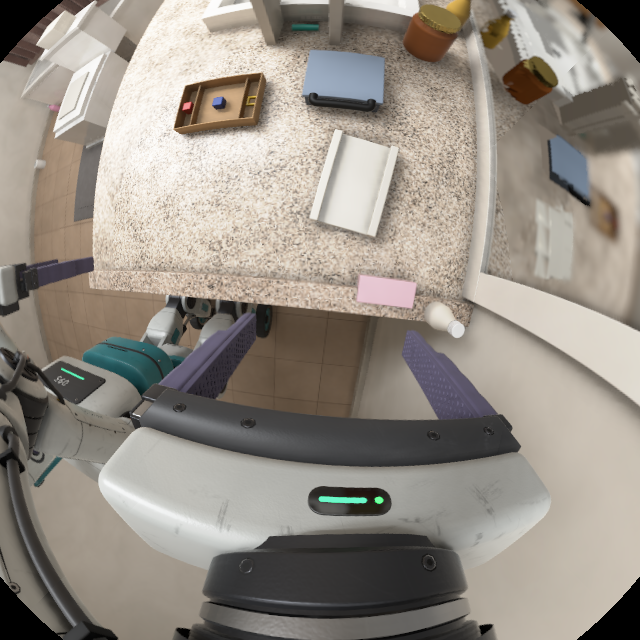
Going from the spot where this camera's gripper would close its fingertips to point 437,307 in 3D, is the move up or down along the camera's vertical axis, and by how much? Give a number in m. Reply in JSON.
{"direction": "up", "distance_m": 0.036}

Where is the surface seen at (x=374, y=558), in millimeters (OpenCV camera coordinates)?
(9, 39, 26)

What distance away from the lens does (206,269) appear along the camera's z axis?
18.25 inches

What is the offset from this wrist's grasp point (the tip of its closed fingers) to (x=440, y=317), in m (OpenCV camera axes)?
(0.204, -0.017, 0.196)

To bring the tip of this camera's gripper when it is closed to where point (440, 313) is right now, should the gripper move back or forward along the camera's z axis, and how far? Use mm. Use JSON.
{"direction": "forward", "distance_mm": 200}

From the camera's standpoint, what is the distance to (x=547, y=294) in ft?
0.74

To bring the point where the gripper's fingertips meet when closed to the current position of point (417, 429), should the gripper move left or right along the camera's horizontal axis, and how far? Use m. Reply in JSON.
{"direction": "right", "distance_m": 0.022}

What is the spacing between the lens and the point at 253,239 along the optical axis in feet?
1.46

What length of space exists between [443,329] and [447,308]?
0.142 ft

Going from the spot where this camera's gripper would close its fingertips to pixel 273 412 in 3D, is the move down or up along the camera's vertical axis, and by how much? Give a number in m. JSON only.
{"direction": "down", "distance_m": 0.017}

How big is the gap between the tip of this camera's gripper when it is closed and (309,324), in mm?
1242

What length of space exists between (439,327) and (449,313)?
0.103 ft

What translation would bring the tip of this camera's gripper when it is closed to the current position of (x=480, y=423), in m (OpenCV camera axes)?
(0.050, 0.025, -0.135)

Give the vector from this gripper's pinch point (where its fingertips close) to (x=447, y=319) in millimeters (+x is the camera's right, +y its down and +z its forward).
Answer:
(211, -14, 181)

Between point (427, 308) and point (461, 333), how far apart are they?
0.10m

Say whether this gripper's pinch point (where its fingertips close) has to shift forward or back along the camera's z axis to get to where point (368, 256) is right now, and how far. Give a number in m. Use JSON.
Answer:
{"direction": "forward", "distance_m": 0.240}

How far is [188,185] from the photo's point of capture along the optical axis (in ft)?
1.34

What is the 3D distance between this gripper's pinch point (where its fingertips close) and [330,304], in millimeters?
255

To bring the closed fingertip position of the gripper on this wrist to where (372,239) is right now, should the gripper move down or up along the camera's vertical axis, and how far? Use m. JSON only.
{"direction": "up", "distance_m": 0.163}

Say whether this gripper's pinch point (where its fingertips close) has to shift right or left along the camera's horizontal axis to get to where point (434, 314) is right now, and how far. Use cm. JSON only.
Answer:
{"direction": "right", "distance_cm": 20.0}
